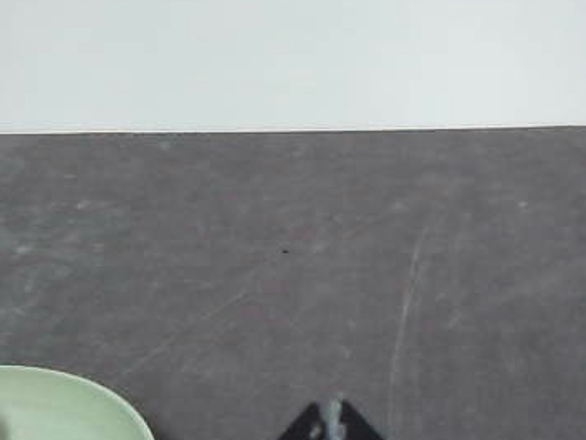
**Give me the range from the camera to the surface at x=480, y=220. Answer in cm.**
It's 57.0 centimetres away.

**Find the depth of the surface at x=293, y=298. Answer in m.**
The depth is 0.469 metres.

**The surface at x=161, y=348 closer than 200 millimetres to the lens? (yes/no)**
no

